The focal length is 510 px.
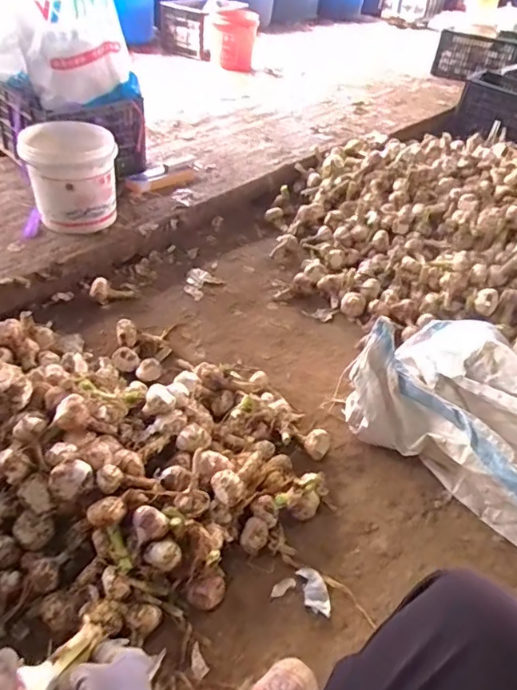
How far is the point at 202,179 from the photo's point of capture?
1568 millimetres

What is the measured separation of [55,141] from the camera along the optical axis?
47.65 inches

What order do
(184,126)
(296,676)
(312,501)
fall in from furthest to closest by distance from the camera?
(184,126)
(312,501)
(296,676)

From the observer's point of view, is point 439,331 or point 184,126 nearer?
point 439,331

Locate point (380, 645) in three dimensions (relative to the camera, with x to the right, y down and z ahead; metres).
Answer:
(0.101, 0.249, 0.417)

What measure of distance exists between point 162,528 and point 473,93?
7.718 ft

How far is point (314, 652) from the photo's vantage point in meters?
0.700

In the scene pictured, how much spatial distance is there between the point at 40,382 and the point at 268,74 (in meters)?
2.298

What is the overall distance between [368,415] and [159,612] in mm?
473

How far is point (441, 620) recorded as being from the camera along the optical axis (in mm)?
382

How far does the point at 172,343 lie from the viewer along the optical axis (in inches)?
45.28

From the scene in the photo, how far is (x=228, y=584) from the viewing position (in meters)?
0.766

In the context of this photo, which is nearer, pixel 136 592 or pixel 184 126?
pixel 136 592

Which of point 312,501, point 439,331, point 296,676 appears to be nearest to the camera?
point 296,676

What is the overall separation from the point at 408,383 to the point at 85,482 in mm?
581

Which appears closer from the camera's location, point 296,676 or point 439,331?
point 296,676

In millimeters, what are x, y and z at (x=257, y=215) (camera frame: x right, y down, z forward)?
(-3, -419, 1644)

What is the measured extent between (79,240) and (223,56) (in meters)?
1.813

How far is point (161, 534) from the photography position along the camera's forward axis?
0.728m

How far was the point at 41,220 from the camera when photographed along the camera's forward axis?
1.228 meters

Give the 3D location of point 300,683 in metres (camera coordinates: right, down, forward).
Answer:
(0.054, 0.433, 0.645)

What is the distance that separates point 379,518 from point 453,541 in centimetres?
12.4

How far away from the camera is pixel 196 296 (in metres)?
1.281
